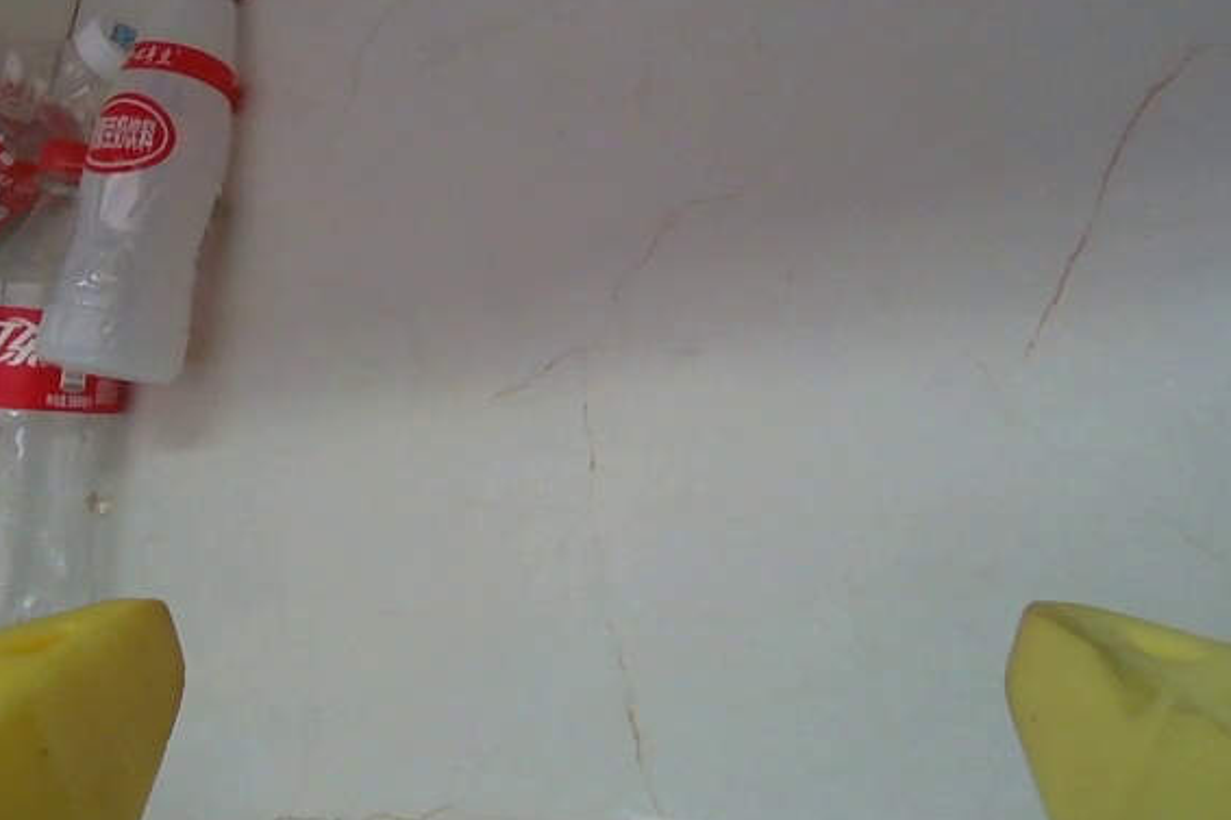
**Looking from the colourful label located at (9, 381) in the image, is the red oval logo up or down?**
up

**Is the red oval logo too wide to be grasped by fingers that can open only to 2 cm? True or false?**
True.

**To head to the colourful label, should the small white cap located at (101, 55) move down or up in the image?**
down

